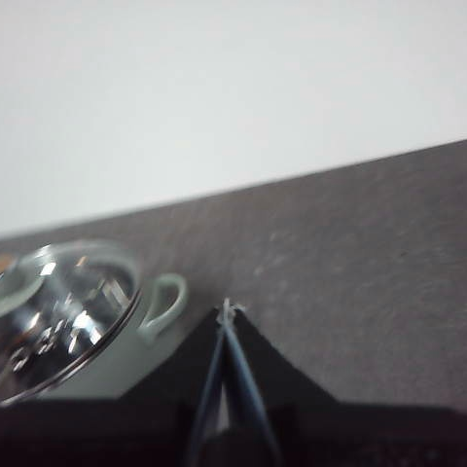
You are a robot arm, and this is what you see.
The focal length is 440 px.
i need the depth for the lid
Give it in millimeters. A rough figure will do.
Somewhere near 483 millimeters.
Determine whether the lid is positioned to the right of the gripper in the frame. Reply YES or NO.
NO
